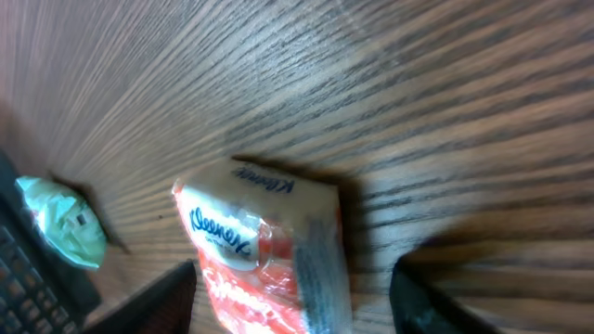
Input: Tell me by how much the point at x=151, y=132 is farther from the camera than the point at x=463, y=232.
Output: 7.4 cm.
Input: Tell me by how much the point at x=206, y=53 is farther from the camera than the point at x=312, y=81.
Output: 2.0 cm.
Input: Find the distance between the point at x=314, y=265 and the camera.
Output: 8.8 cm.
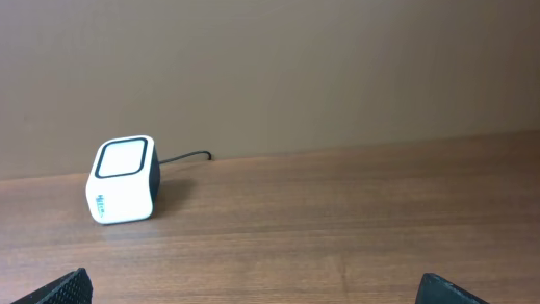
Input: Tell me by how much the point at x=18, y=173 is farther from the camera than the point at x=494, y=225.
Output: 25.1 cm.
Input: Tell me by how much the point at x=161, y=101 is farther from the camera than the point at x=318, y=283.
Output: 26.1 cm.
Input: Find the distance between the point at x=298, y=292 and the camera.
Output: 33.4 cm.
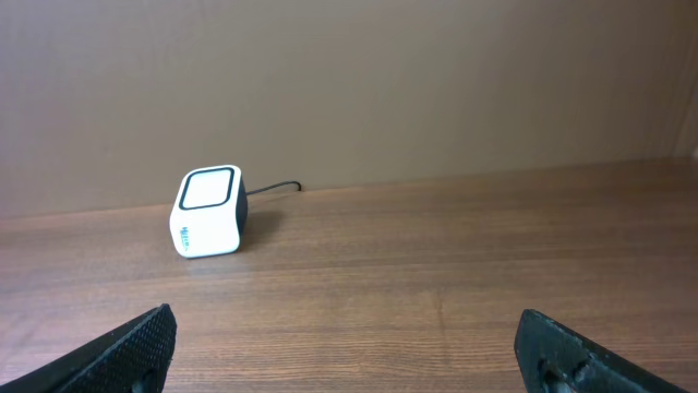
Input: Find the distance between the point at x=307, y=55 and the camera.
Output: 55.0 cm.
